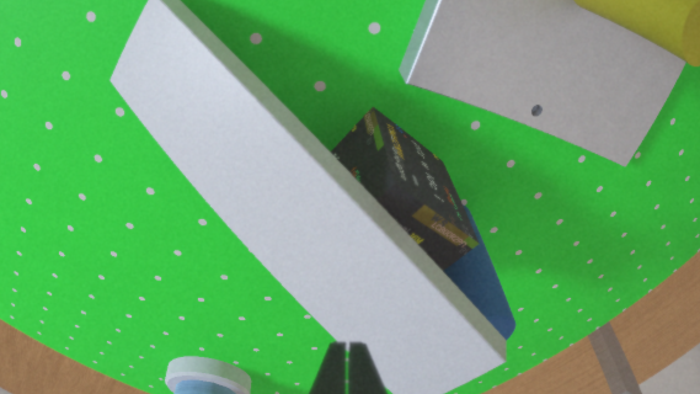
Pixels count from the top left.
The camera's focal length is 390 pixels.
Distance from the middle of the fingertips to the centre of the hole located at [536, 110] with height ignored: 3.9 inches
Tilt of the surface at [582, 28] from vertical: 90°
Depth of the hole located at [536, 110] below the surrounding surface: 0.2 inches
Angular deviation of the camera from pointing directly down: 39°
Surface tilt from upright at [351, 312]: 60°
